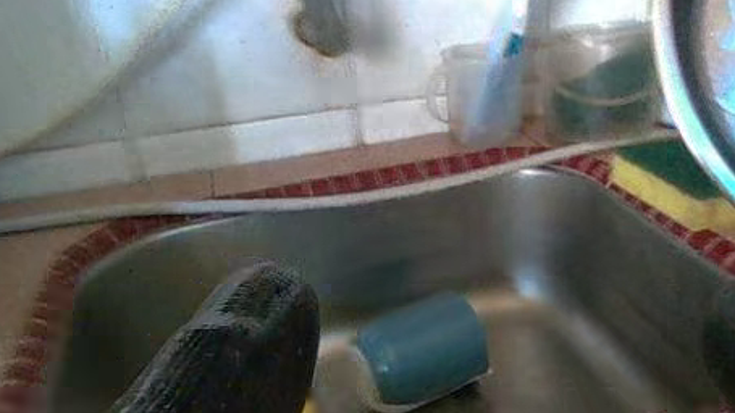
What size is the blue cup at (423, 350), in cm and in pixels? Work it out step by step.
Actual span: about 9.2 cm
Edges: (370, 373), (483, 326)
Apparent span = sqrt((483 - 370)^2 + (373 - 326)^2) = 122 px
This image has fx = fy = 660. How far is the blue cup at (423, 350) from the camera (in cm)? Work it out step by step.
Depth = focal length * actual span / apparent span = 660 * 9.2 / 122 = 49.8 cm
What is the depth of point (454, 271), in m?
0.586
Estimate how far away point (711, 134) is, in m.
0.158
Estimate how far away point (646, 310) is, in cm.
48.7
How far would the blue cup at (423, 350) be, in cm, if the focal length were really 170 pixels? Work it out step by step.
Depth = focal length * actual span / apparent span = 170 * 9.2 / 122 = 12.8 cm
